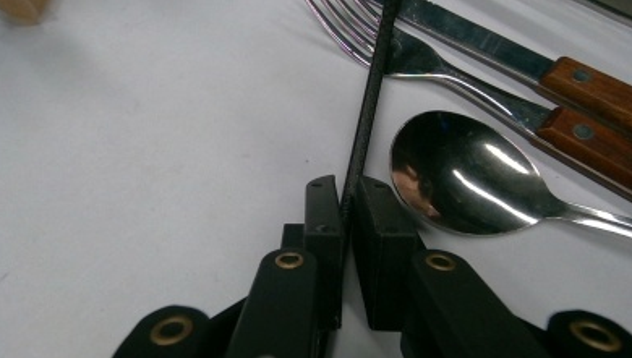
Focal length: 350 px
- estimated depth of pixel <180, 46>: 152mm.
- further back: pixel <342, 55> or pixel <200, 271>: Pixel <342, 55>.
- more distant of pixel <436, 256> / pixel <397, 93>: Pixel <397, 93>.
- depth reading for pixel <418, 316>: 65mm.
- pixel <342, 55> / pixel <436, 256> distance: 99mm.
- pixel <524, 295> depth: 100mm.
